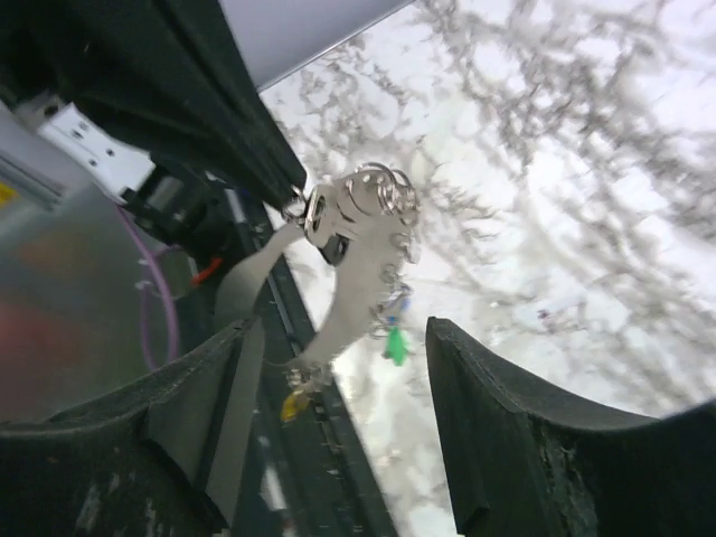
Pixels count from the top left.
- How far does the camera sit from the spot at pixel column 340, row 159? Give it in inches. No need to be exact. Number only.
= 23
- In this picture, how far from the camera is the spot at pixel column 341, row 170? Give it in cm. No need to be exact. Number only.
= 57
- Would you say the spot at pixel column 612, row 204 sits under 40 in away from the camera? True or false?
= True.
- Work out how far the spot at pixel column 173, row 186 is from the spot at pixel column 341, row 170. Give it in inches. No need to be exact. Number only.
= 8
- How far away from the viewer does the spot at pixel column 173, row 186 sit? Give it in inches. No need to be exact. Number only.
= 18
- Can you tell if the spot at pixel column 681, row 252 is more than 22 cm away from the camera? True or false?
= True.
